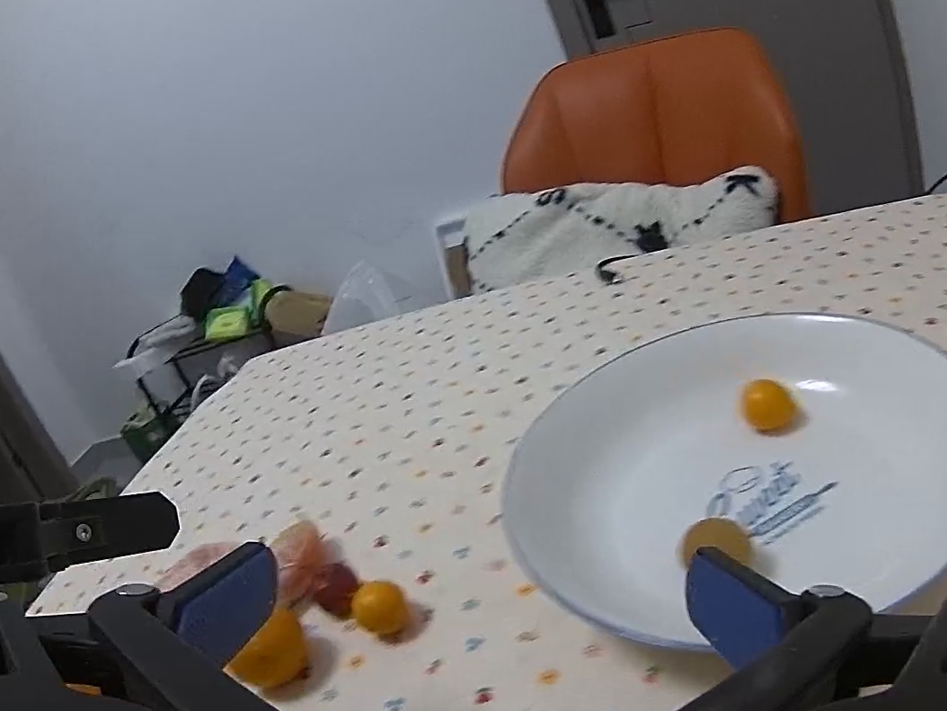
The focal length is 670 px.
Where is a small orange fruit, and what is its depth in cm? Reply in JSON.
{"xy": [381, 609], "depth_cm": 27.4}
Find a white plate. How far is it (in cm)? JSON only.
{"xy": [896, 459], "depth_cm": 24.4}
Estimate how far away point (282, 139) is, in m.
1.808
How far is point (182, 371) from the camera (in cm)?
220.6
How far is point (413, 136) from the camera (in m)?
1.746
